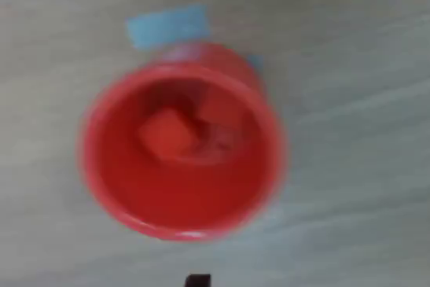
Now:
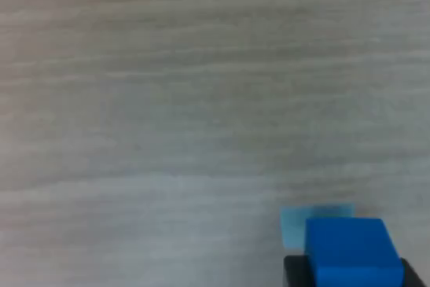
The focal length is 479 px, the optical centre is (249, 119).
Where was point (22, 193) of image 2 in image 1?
[350, 104]
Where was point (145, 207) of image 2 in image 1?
[424, 102]
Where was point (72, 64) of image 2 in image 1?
[388, 18]
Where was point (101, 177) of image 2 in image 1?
[399, 86]
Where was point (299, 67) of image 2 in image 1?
out of view
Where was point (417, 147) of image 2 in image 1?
out of view
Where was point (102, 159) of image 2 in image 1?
[400, 74]
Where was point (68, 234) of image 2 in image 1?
[375, 127]
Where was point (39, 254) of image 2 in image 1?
[356, 143]
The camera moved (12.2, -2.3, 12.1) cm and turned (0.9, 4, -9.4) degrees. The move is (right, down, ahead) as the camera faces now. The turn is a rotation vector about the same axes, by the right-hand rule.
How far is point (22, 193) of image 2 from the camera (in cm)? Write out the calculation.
Match in image 1: (350, 104)
Lens distortion: small
Without the rotation = (350, 104) rotated by (-0.9, -4, 9.4) degrees = (316, 125)
Disparity in x = 316 - 22 = 294 px
Pixels from centre = 316 - 249 = 67 px
Depth = (focal length * move right - pixels from centre * move ahead) / disparity = (479 * 12.2 - 67 * 12.1) / 294 = (5843.8 - 810.7) / 294 = 5033.1 / 294 = 17.1 cm
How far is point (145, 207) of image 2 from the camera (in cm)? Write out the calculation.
Match in image 1: (424, 102)
Lens distortion: small
Without the rotation = (424, 102) rotated by (-0.9, -4, 9.4) degrees = (387, 135)
Disparity in x = 387 - 145 = 242 px
Pixels from centre = 387 - 249 = 138 px
Depth = (focal length * move right - pixels from centre * move ahead) / disparity = (479 * 12.2 - 138 * 12.1) / 242 = (5843.8 - 1669.8) / 242 = 4174 / 242 = 17.2 cm
